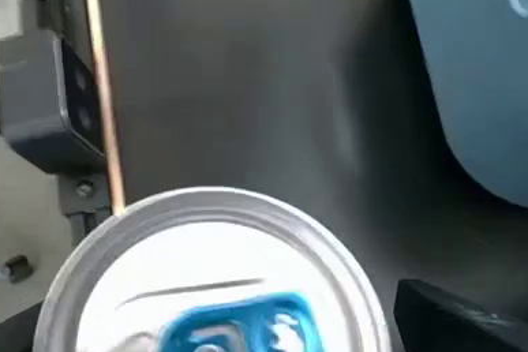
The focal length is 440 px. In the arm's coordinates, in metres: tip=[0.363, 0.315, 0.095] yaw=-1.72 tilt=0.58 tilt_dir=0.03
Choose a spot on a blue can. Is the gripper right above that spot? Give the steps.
Blue can: pixel (213, 341)
Going straight down, the gripper lands at: (250, 299)
Error right in the image ≈ -0.005 m
Error up in the image ≈ -0.009 m
Image right, in the arm's axes = (cos(yaw), sin(yaw)) = (cos(-1.72), sin(-1.72)) = (-0.149, -0.989)
Image up, in the arm's axes = (-sin(yaw), cos(yaw)) = (0.989, -0.149)
Move = error right * image right + error up * image up = -0.005 * (-0.149, -0.989) + (-0.009) * (0.989, -0.149) = (-0.008, 0.006) m
New position = tip + move = (0.363, 0.315) + (-0.008, 0.006) = (0.355, 0.321) m
Distance to move = sqrt((-0.008)^2 + 0.006^2) = 0.010 m
Lined up (within 0.02 m)? 0.010 < 0.02, so yes
